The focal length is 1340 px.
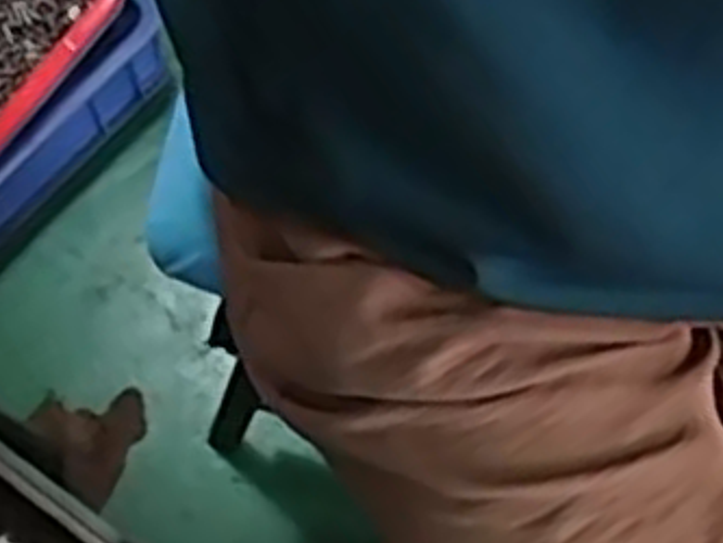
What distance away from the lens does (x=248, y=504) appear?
4.195 ft

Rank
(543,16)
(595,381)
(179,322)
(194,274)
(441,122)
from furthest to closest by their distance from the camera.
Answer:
(179,322), (194,274), (595,381), (441,122), (543,16)

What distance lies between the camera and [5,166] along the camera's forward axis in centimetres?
118.9

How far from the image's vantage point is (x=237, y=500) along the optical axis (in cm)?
127.7

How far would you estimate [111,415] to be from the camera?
1278 millimetres

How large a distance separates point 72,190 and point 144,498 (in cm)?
32.1

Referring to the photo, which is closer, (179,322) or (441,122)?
(441,122)

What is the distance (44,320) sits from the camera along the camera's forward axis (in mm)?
1317

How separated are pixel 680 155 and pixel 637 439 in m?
0.13

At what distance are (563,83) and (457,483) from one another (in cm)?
16.7

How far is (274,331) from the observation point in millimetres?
470

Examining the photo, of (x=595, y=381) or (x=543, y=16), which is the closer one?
(x=543, y=16)

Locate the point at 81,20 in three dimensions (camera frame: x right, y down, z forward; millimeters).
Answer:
(-246, -220, 1178)

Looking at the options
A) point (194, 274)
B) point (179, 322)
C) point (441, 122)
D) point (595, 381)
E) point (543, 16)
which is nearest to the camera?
point (543, 16)

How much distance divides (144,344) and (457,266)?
0.93 metres

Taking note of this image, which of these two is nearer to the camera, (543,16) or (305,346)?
(543,16)

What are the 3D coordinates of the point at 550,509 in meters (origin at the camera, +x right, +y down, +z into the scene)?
(0.062, 0.078, 0.441)

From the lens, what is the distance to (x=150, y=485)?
1.26 meters

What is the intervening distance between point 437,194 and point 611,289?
0.07 m

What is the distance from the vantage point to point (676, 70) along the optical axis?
32.9 centimetres

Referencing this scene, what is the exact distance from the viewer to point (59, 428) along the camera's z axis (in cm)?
128.2

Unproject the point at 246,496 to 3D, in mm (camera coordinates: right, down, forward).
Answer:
(-111, 217, 1282)

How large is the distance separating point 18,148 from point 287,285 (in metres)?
0.80
